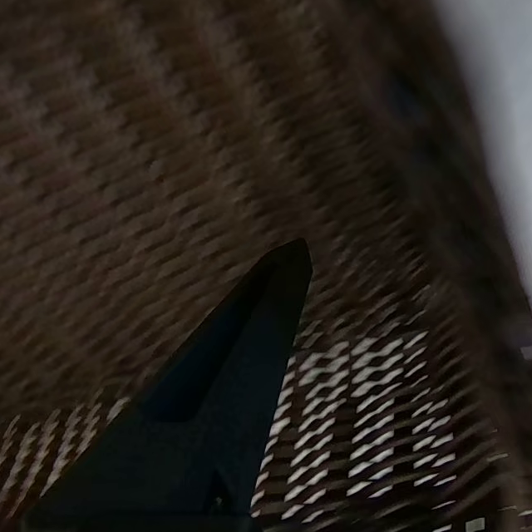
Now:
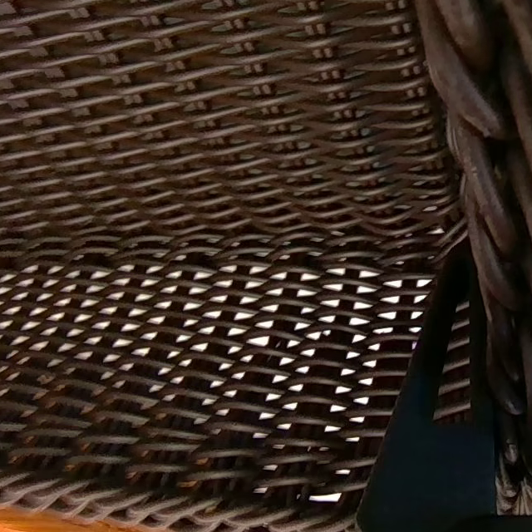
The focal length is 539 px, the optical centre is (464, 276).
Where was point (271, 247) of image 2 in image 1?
hidden
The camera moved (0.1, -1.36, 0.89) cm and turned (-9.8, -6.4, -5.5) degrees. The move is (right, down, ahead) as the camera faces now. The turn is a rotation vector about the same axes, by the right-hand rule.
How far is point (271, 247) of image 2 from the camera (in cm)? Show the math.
Same point in image 1: hidden, so can't triangulate
Estimated depth ≈ 23.4 cm
